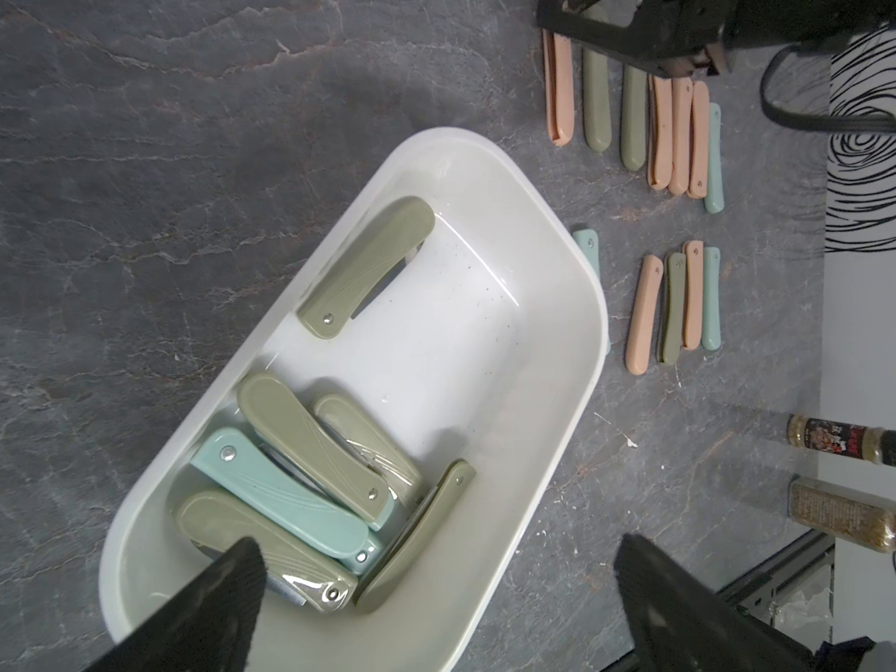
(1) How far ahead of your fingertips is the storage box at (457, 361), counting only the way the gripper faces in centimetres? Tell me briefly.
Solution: About 15.6 centimetres, forward only.
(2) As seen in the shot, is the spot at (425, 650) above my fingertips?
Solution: No.
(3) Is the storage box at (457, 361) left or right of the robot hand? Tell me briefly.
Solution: The storage box at (457, 361)? right.
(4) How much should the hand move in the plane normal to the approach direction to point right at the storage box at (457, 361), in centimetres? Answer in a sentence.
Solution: Go 1.4 centimetres to the right and 3.8 centimetres down.
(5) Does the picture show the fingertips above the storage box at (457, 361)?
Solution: No.
